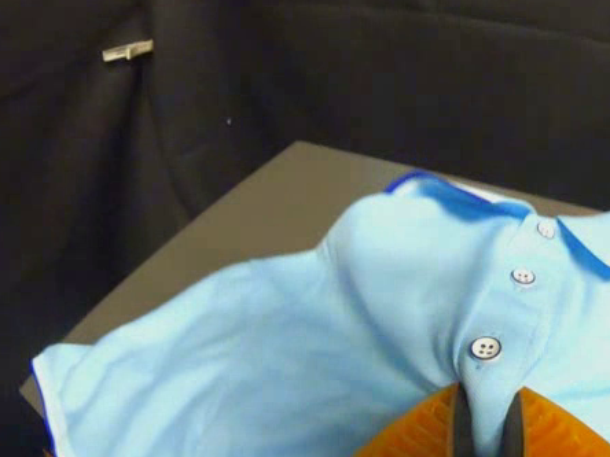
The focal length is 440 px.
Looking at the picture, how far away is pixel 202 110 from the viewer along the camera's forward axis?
2.989 feet

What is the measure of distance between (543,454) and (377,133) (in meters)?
0.801

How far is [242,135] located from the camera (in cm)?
99.2

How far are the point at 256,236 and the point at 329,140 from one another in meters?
0.640

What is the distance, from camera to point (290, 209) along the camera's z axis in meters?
0.328

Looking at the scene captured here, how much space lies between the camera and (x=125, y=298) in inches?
11.73

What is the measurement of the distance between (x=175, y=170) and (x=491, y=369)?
0.904 meters

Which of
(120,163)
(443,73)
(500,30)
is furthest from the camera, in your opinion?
(120,163)

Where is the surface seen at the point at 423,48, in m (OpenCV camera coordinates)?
(0.178, -0.347, 0.669)

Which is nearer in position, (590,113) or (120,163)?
(590,113)

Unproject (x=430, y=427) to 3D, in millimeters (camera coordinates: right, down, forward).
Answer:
(30, 66, 112)

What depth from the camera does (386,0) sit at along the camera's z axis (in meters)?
0.642

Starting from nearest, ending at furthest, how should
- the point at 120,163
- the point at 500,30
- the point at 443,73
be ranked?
the point at 500,30
the point at 443,73
the point at 120,163

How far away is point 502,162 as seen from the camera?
736 millimetres

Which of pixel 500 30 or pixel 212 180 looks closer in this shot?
pixel 500 30

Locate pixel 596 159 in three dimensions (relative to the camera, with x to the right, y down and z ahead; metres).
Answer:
(0.494, -0.137, 0.632)

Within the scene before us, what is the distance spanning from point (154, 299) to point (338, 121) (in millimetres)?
665

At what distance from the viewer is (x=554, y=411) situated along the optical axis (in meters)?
0.107

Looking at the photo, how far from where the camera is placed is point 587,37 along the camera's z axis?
0.510m

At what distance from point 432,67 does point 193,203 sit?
613 millimetres

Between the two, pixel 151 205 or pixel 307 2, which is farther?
pixel 151 205

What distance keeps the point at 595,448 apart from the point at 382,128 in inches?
31.28

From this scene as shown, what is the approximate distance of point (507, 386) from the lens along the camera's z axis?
125 millimetres
